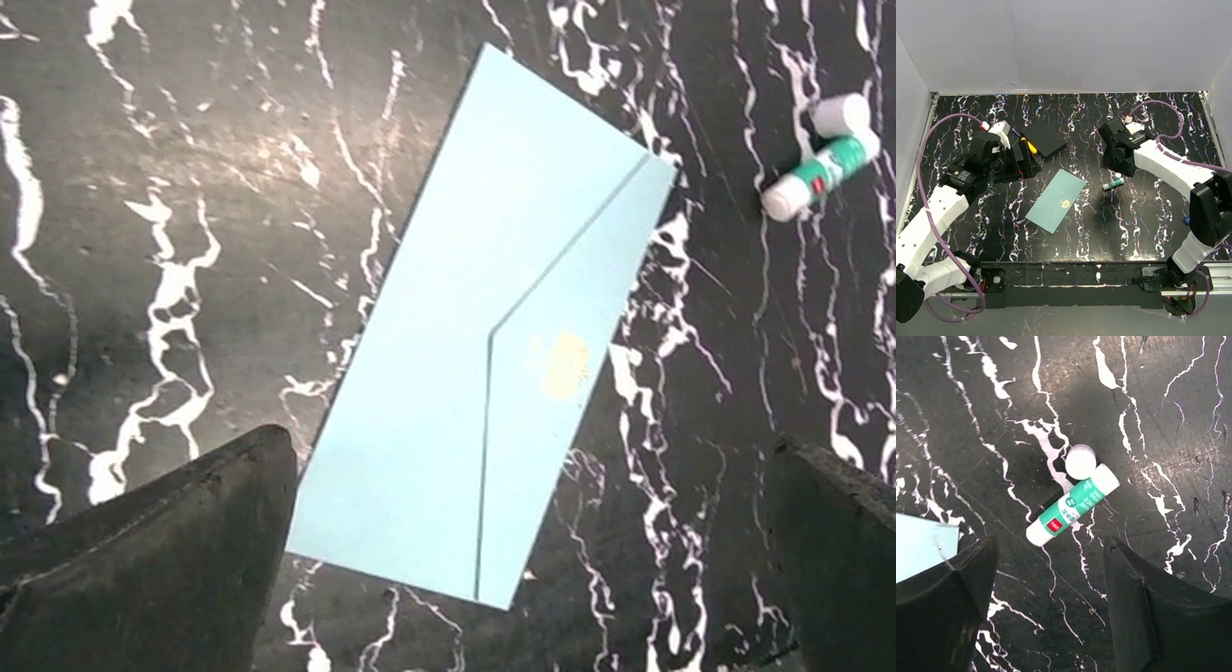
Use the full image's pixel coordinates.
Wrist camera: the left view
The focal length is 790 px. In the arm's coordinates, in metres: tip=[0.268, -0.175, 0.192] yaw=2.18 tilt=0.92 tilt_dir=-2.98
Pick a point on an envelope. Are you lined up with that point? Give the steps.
Envelope: at (429, 346)
Going straight down, the gripper lands at: (302, 367)
Gap right in the picture: about 0.050 m
Gap up in the picture: about 0.008 m
Picture right, in the arm's axes = (cos(yaw), sin(yaw)) = (cos(2.18), sin(2.18)) = (-0.572, 0.820)
Picture up, in the arm's axes = (-sin(yaw), cos(yaw)) = (-0.820, -0.572)
Move = gap right * picture right + gap up * picture up = 0.050 * (-0.572, 0.820) + 0.008 * (-0.820, -0.572) = (-0.035, 0.036) m
New position = tip + move = (0.268, -0.175) + (-0.035, 0.036) = (0.233, -0.139) m
Distance to move = sqrt((-0.035)^2 + 0.036^2) = 0.050 m
Lined up (within 0.02 m)? 0.050 >= 0.02, so no
